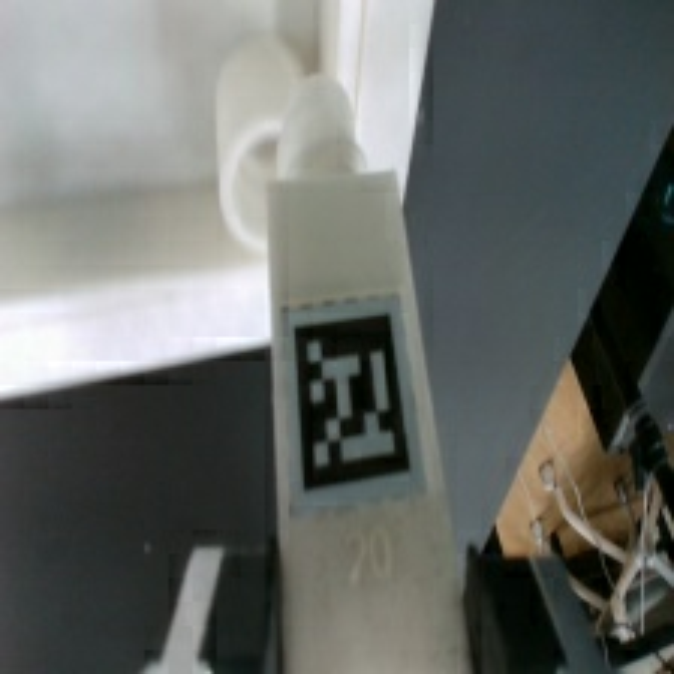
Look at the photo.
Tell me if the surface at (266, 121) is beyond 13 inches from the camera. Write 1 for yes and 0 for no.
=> 0
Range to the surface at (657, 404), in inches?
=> 39.2
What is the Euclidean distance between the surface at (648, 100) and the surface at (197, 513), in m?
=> 0.270
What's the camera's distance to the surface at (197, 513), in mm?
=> 290
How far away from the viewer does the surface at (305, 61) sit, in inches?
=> 6.5
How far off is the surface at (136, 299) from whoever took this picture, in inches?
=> 6.4
